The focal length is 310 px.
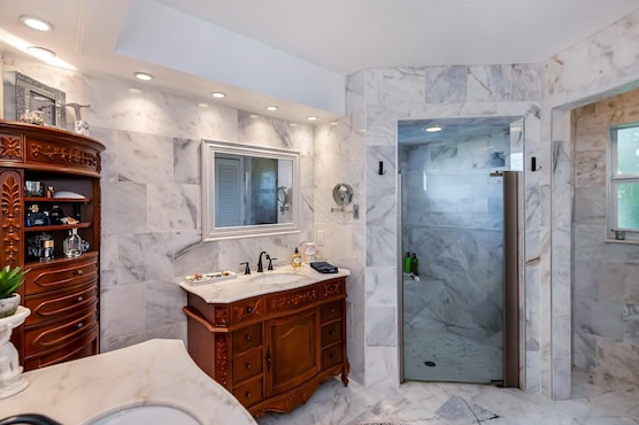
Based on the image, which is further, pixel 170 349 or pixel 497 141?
pixel 497 141

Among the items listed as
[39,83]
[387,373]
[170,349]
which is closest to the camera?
[170,349]

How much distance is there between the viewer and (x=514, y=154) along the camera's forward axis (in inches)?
104

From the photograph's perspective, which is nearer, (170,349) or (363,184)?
(170,349)

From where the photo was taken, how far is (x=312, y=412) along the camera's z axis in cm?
226

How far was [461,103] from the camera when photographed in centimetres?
259

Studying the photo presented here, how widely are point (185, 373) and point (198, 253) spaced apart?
1364 millimetres

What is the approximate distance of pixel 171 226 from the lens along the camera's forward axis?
2202mm

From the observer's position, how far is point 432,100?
8.55 ft

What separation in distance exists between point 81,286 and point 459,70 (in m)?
3.01

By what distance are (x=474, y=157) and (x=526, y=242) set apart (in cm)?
90

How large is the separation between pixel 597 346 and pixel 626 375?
250 millimetres

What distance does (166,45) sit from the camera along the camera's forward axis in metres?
1.78

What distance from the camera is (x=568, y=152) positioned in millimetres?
2533

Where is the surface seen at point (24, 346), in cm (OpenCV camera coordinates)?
(-134, 61, 137)

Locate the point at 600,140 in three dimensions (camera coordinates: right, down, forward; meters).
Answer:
(2.39, -0.61, 2.79)

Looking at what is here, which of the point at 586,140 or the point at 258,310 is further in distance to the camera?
the point at 586,140

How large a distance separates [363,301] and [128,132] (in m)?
2.16

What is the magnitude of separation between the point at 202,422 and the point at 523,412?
2.48m

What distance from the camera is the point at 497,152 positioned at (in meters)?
2.85

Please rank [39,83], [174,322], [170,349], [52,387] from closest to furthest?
1. [52,387]
2. [170,349]
3. [39,83]
4. [174,322]

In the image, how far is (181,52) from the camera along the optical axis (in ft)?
6.03

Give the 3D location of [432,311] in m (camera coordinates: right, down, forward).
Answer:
(1.16, 1.03, 3.27)
